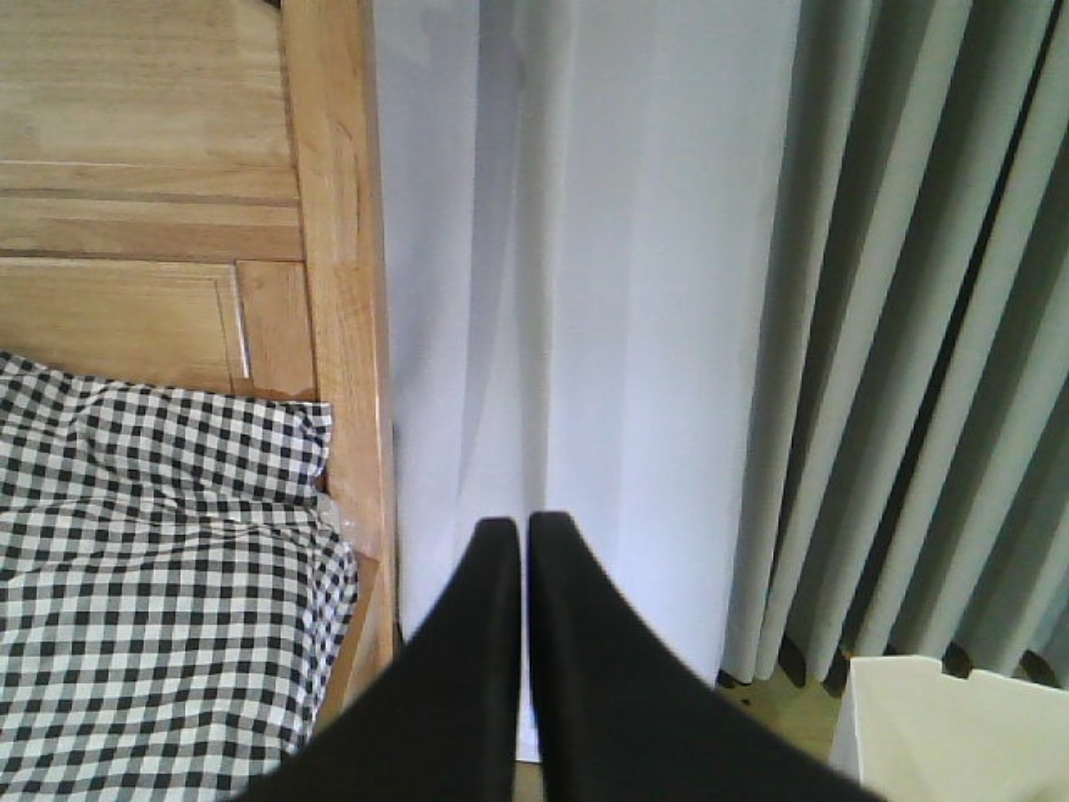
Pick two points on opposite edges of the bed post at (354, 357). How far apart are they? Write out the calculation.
Actual span ≈ 6.9 cm
Edges: (314, 360), (386, 356)
Apparent span = sqrt((386 - 314)^2 + (360 - 356)^2) = 72 px
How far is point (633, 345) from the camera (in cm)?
89.9
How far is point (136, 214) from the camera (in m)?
0.749
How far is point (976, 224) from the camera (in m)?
0.919
